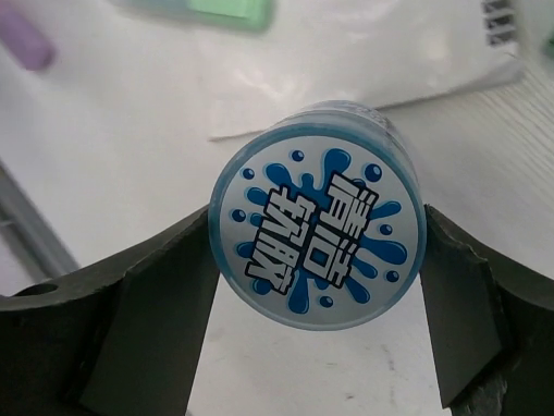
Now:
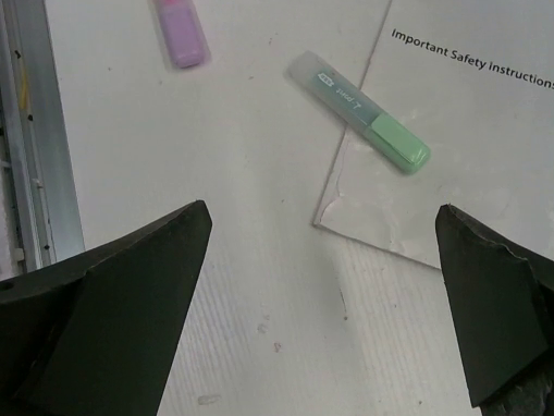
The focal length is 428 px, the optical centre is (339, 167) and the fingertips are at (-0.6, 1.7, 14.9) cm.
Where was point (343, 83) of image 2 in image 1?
out of view
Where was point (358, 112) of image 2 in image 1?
[177, 1]
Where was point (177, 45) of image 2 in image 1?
[22, 51]
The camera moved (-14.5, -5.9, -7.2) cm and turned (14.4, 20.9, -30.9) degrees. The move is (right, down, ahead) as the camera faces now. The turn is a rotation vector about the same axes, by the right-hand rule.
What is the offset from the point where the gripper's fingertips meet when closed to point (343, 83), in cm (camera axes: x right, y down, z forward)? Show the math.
In image 1: out of view, so can't triangulate
Estimated depth ≈ 30.5 cm
Right of the camera = (x - centre x) × depth / focal length = (343 - 339) × 30.5 / 428 = 0.3 cm
Down from the camera = (y - centre y) × depth / focal length = (83 - 167) × 30.5 / 428 = -6.0 cm
From the fingertips = (right, down, depth) - fingertips = (0.3, -6.0, 30.5) - (-0.6, 1.7, 14.9) = (0.9, -7.7, 15.6) cm
Would closing now pinch that exact spot? no
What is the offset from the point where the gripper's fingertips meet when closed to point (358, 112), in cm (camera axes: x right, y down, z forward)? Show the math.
In image 1: (177, 1)
Lens distortion: small
Without the rotation = (177, 1) rotated by (-14.4, -20.9, 30.9) degrees = (96, -12)
Parallax in x = 96 - 358 = -262 px
Pixels from centre = 96 - 339 = -243 px
Depth = (focal length × move right - pixels from centre × move ahead) / parallax = (428 × (-14.5) - (-243) × (-7.2)) / (-262) = (-6206 - 1749.6) / (-262) = -7955.6 / (-262) = 30.4 cm
Right of the camera = (x - centre x) × depth / focal length = (358 - 339) × 30.4 / 428 = 1.3 cm
Down from the camera = (y - centre y) × depth / focal length = (112 - 167) × 30.4 / 428 = -3.9 cm
From the fingertips = (right, down, depth) - fingertips = (1.3, -3.9, 30.4) - (-0.6, 1.7, 14.9) = (1.9, -5.6, 15.5) cm
Would closing now pinch that exact spot? no
